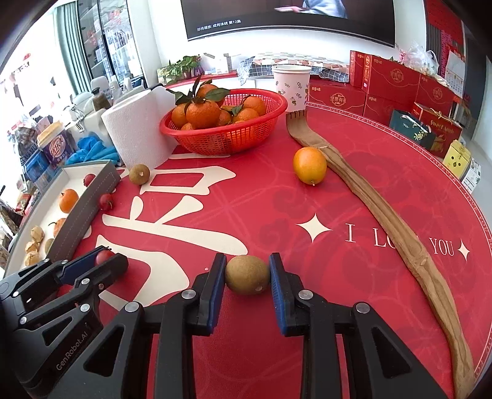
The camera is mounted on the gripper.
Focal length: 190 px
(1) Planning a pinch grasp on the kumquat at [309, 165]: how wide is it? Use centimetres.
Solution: 3.2 cm
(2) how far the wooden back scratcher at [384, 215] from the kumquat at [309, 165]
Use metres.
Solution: 0.083 m
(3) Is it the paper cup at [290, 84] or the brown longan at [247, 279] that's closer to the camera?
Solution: The brown longan
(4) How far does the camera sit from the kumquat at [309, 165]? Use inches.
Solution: 6.4 in
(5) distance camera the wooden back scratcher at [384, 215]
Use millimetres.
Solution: 137 mm
